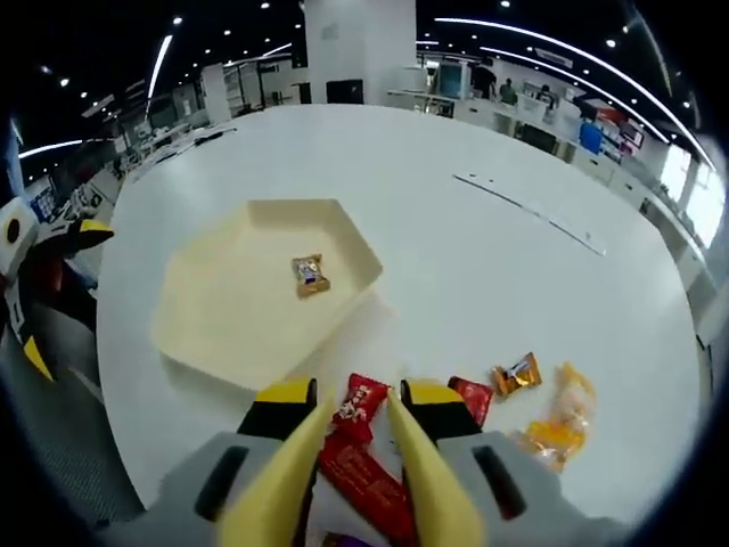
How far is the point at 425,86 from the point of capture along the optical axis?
1.881 metres

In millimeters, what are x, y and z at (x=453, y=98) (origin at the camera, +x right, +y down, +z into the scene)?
(865, -1645, 1650)

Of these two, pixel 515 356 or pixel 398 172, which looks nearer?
pixel 515 356

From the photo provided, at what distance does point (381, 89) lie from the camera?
7.071ft

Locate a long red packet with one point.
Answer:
(367, 484)

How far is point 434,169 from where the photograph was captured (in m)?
0.383

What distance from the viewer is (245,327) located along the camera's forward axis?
6.98 inches

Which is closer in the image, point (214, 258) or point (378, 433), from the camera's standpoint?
point (378, 433)

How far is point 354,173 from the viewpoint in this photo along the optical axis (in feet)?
1.209

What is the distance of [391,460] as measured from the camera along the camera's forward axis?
0.368ft

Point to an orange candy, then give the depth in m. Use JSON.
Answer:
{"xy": [519, 373], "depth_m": 0.135}

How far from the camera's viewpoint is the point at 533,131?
191.3 centimetres

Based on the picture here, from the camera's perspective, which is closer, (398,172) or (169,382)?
(169,382)

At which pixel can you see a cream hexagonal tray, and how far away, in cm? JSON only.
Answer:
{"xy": [216, 308], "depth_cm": 19.1}

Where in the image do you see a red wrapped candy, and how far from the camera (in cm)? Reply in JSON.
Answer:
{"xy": [362, 409], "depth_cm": 12.8}

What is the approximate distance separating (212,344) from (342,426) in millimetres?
123

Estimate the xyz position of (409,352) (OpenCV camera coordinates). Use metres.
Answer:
(0.035, 0.056, 0.165)

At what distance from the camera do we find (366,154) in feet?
1.424

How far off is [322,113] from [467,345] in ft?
3.420

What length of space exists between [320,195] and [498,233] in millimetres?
243

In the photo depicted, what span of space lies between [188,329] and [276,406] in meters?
0.152
